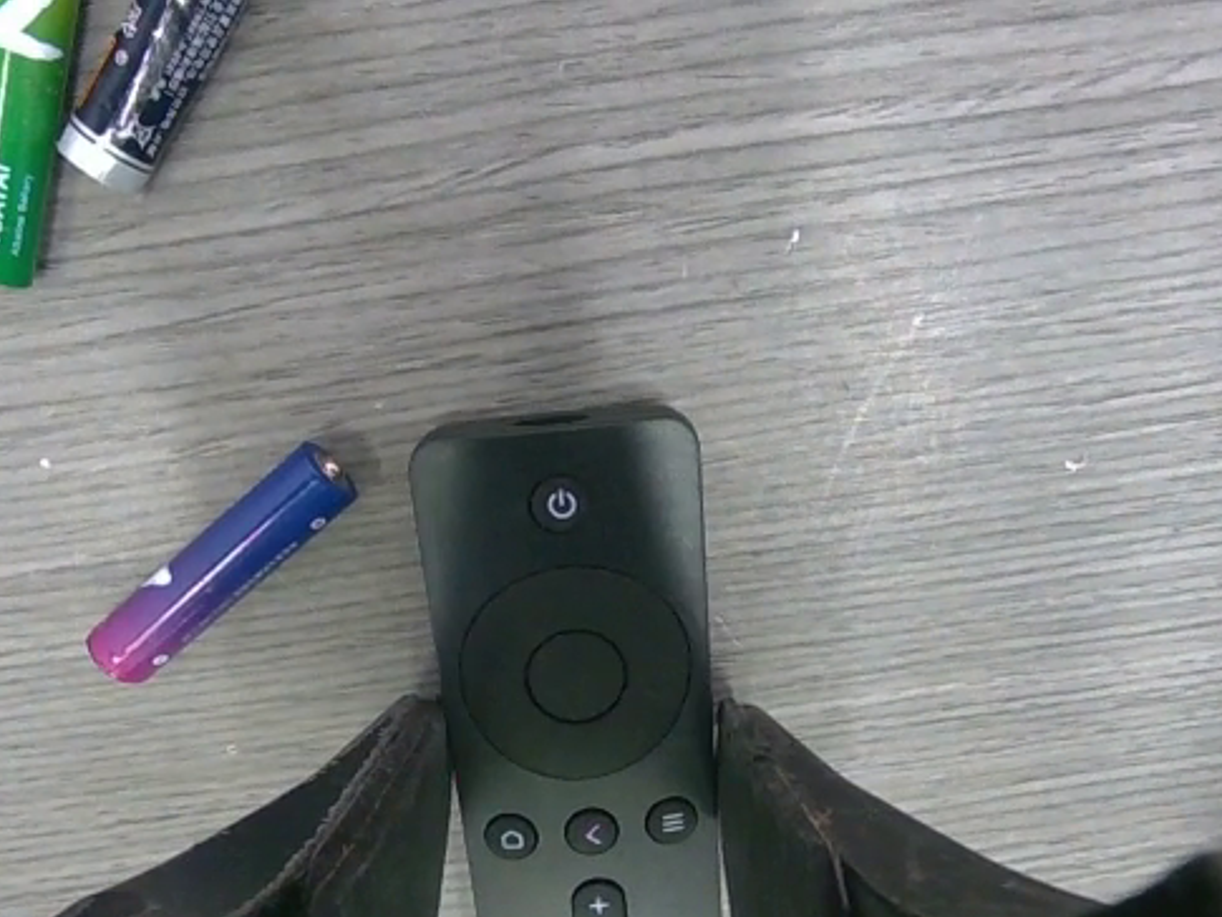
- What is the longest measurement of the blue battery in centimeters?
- Around 4.4 centimetres.
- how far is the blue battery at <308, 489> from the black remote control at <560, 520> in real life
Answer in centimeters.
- Around 3.3 centimetres.
